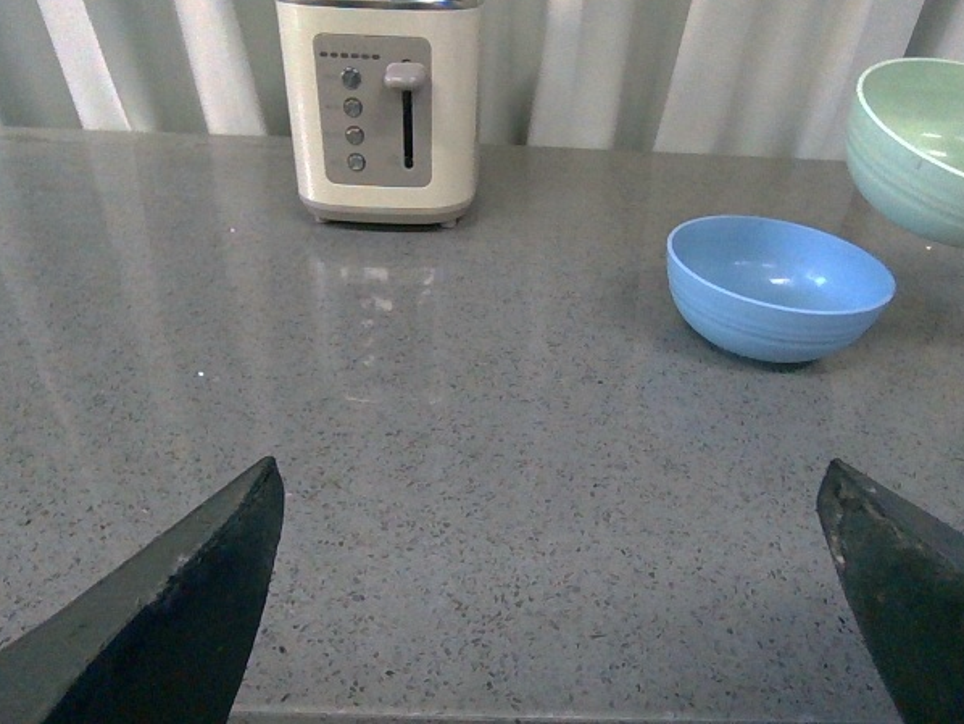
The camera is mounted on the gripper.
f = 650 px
[request] How far ahead of the fingertips is the blue bowl @ (x=781, y=292), measured along the gripper's pointing direction?
[reply] 0.322m.
[request] Estimate the left/right move needed to align the gripper with the blue bowl @ (x=781, y=292).
[reply] 0.195m to the right.
[request] Tell me the distance from the viewpoint to the green bowl @ (x=924, y=123).
[reply] 0.408m.
[request] Relative to the gripper, how far over to the left or right is the green bowl @ (x=924, y=123)?
[reply] 0.273m to the right.
